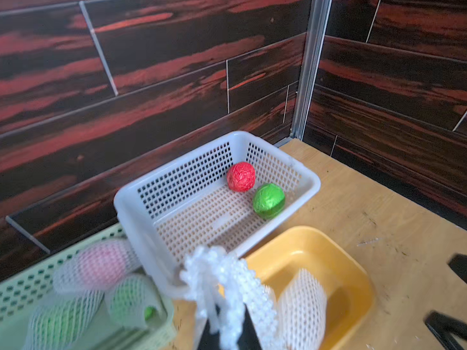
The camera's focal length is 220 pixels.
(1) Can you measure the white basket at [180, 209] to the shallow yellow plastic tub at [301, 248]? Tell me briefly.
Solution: About 0.279 m.
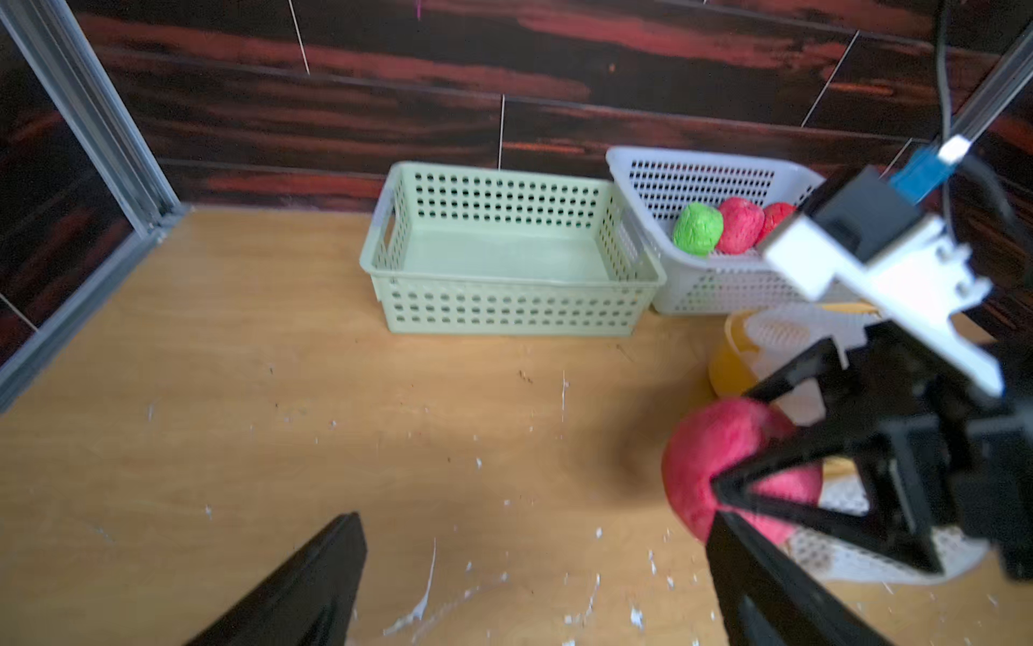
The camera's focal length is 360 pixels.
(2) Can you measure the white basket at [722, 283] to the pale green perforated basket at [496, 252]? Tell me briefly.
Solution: About 0.271 m.
